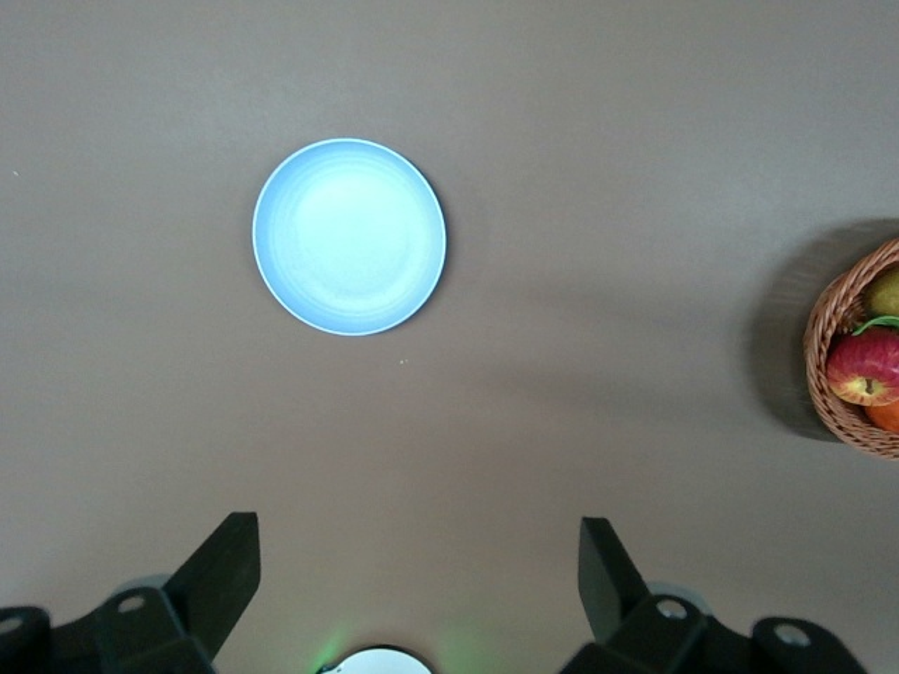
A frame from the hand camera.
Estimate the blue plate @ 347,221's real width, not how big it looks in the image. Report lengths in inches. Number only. 8
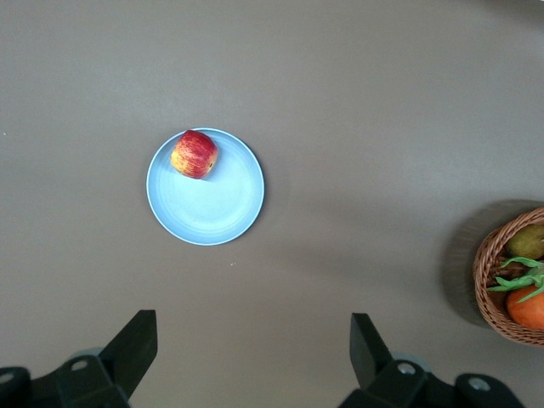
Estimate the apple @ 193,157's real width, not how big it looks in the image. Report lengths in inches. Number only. 3
